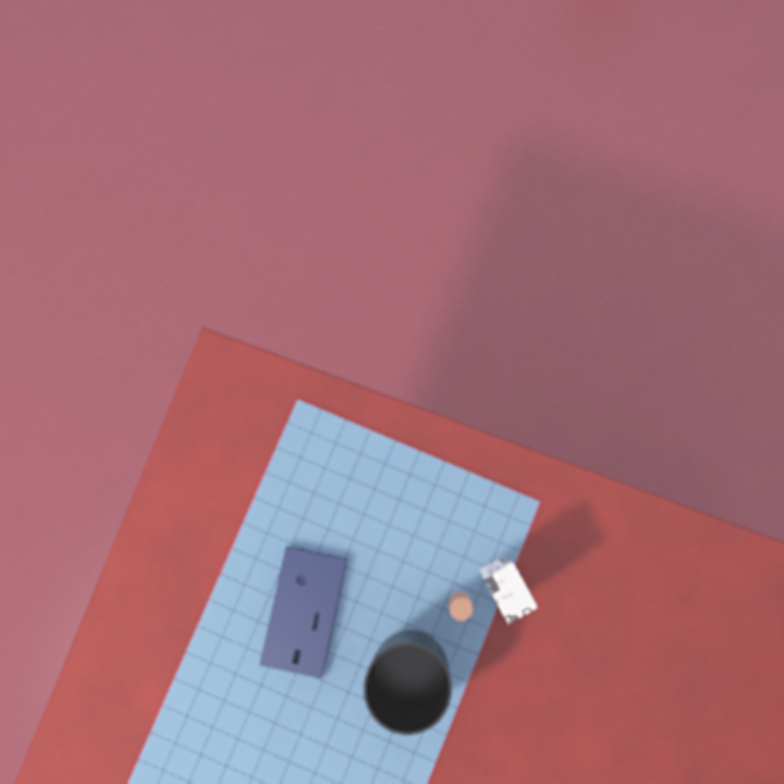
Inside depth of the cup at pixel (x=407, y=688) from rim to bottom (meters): 0.10
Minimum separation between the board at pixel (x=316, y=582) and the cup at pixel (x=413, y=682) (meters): 0.04
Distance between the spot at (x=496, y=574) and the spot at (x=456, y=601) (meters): 0.07
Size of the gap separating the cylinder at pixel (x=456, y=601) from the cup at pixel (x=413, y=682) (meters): 0.03
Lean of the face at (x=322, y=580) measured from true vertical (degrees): 90
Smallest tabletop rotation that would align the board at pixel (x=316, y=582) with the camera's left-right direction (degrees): 78
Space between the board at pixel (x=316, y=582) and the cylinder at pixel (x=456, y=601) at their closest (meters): 0.11
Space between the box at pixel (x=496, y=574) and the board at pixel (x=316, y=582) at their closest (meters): 0.13
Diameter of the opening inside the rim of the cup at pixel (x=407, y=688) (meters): 0.07
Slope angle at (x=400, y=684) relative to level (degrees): 0
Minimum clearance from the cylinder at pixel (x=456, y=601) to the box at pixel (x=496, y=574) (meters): 0.02
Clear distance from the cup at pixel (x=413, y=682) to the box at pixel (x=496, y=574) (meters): 0.07
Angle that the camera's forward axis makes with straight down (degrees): 6
